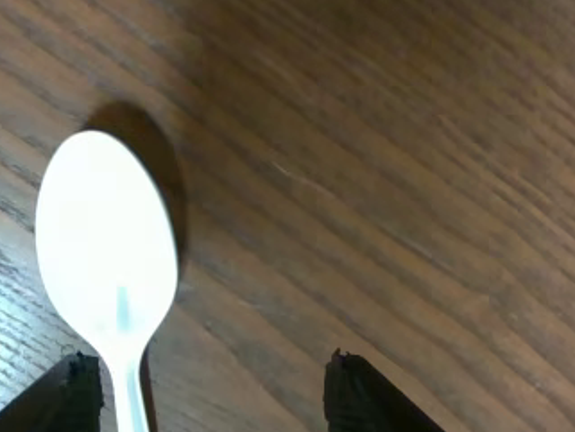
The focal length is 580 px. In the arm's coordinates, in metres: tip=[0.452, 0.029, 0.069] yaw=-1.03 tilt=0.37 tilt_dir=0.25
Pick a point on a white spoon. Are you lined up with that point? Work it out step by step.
White spoon: at (104, 233)
Where the gripper would land: (175, 274)
Gap right in the picture ≈ -0.020 m
Gap up in the picture ≈ 0.011 m
Picture right, in the arm's axes = (cos(yaw), sin(yaw)) = (cos(-1.03), sin(-1.03)) = (0.515, -0.857)
Picture up, in the arm's axes = (-sin(yaw), cos(yaw)) = (0.857, 0.515)
Move = gap right × picture right + gap up × picture up = -0.020 × (0.515, -0.857) + 0.011 × (0.857, 0.515) = (-0.001, 0.023) m
Target = tip + move = (0.452, 0.029) + (-0.001, 0.023) = (0.451, 0.052) m
Length of the move = √((-0.001)² + 0.023²) = 0.023 m
Lined up (within 0.02 m)? 0.023 ≥ 0.02, so no
